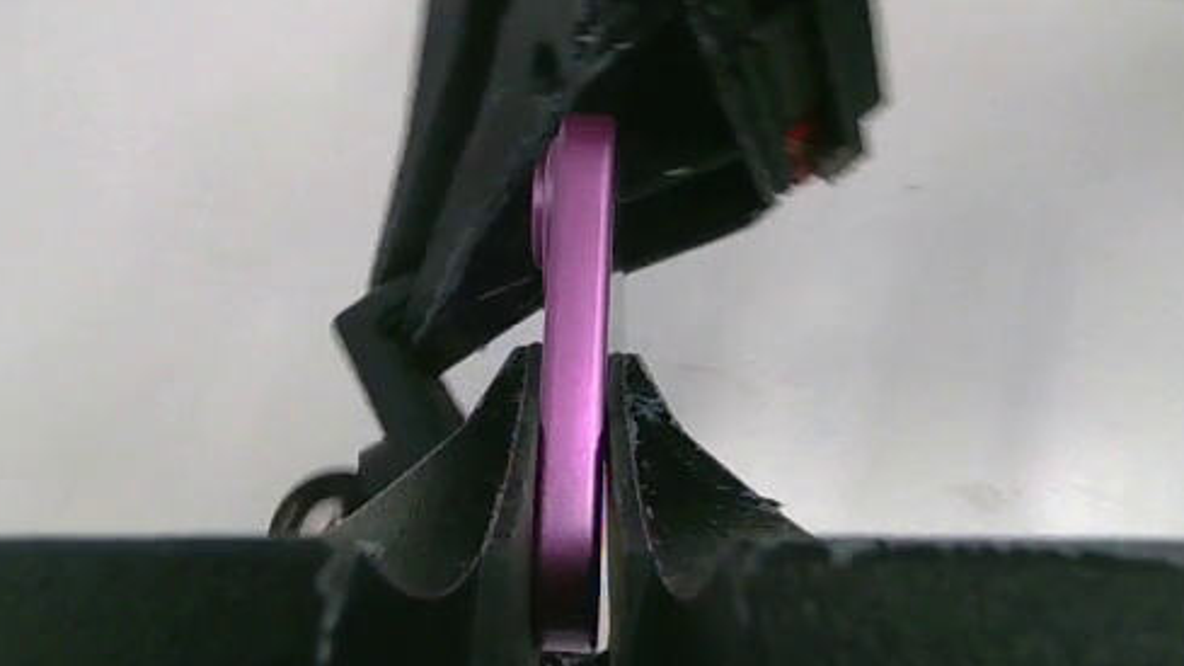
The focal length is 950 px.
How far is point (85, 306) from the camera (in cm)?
40.2
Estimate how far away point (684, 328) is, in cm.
38.2
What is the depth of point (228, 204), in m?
0.419
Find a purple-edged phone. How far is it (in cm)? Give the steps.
Position in the image: (579, 270)
Edges: (573, 117), (573, 647)
Span in the image = 647 − 117 = 530 px
Real span ≈ 6.6 cm
Depth = focal length × real span / span in the image = 950 × 6.6 / 530 = 11.8 cm
